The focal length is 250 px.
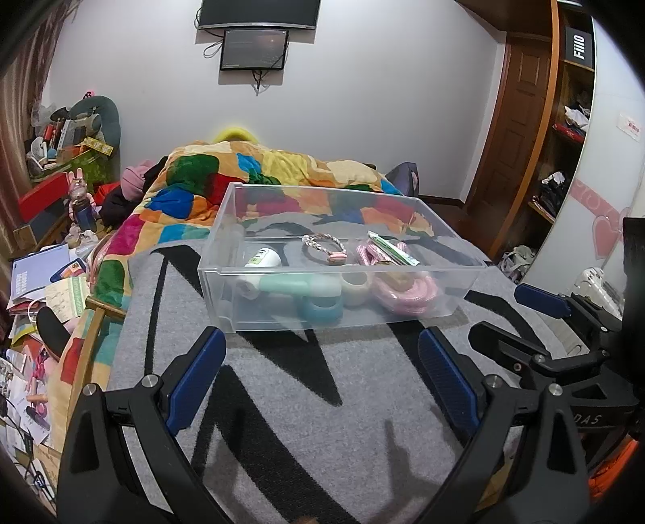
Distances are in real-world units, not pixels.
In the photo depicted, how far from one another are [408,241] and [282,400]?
0.286 m

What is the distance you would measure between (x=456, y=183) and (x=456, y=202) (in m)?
0.223

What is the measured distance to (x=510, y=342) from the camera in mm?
101

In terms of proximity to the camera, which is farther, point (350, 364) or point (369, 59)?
point (369, 59)

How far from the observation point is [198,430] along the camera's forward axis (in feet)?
0.410

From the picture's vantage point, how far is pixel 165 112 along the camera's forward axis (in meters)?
1.159

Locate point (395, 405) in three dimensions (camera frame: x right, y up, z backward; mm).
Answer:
(57, -113, -164)

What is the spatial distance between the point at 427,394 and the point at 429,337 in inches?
4.51

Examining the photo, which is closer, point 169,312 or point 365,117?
point 169,312

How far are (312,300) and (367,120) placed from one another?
70.55 inches

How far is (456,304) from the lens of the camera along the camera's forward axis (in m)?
0.241

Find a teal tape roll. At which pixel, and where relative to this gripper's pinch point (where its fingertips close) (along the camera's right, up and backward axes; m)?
(322, 308), offset (0.000, -0.004, -0.068)

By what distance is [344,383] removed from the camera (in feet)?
0.583

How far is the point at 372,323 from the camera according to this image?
22.8 cm

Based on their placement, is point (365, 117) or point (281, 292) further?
point (365, 117)

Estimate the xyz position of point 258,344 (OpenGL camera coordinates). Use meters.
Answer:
(-0.054, -0.070, -0.195)

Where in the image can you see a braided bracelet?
(324, 244)

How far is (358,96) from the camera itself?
1.459 meters

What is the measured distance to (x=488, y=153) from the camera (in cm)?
180.0
